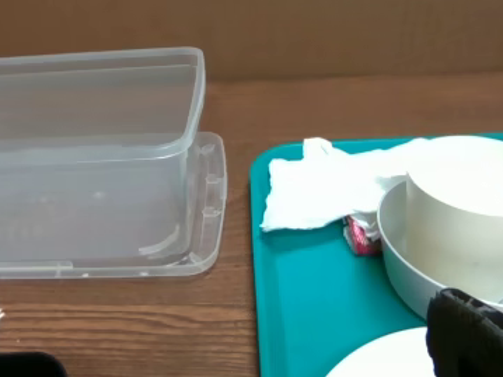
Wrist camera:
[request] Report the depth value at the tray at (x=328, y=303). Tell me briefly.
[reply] 29.0 centimetres.
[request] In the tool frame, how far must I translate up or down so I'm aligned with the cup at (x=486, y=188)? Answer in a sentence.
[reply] You'd move 6.6 centimetres down.
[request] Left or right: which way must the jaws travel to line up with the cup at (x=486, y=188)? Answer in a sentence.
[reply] That's right.
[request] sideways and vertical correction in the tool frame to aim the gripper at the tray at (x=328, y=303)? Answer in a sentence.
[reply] Go 7.3 centimetres right and 14.6 centimetres down.
